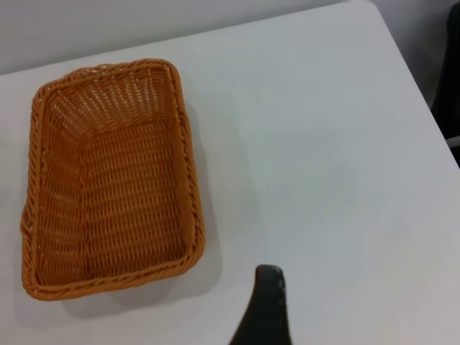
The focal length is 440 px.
How wide must the gripper open to fit around the brown basket seen at 108,180? A rough figure will do. Tell me briefly.
Answer: Close to 196 mm.
Estimate the camera's range to the brown basket seen at 108,180. A rough figure will do. Answer in a sentence.
Answer: It's 594 mm away.
